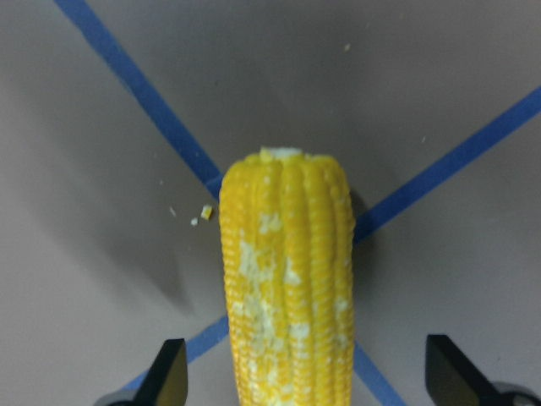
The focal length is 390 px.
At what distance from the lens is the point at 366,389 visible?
197 millimetres

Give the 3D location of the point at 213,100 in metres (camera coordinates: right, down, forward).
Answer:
(-0.026, -0.045, 0.170)

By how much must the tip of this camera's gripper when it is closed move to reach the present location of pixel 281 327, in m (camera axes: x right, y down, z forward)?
(-0.010, -0.015, -0.024)

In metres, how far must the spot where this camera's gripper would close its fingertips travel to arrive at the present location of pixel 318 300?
0.035

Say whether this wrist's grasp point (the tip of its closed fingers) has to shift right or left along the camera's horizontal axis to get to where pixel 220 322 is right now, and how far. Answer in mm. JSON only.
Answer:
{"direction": "left", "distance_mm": 38}

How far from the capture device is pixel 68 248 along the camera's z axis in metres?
0.179

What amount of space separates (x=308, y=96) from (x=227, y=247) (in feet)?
0.248

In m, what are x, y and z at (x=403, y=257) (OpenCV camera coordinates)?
(0.062, 0.025, 0.185)

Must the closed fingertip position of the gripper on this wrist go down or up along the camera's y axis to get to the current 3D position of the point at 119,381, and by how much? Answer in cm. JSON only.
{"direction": "down", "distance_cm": 2.9}

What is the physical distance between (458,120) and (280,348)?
0.125m

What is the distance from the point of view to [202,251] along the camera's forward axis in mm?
182

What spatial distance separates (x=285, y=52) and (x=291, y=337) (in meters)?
0.116

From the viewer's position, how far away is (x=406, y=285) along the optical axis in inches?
7.39

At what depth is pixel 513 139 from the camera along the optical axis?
0.582ft

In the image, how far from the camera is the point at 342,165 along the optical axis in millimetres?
177

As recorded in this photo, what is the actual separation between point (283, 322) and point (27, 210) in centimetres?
12.6

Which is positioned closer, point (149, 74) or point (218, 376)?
point (149, 74)

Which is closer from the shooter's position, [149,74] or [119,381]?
[149,74]

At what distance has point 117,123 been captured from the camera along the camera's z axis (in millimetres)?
170

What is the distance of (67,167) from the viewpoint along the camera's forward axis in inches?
6.81

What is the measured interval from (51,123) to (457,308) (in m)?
0.205

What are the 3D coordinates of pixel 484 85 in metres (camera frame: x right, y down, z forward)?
(0.094, -0.053, 0.173)

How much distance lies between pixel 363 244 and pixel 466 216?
50mm

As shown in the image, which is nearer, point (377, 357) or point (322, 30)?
point (322, 30)

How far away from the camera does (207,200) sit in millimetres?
178
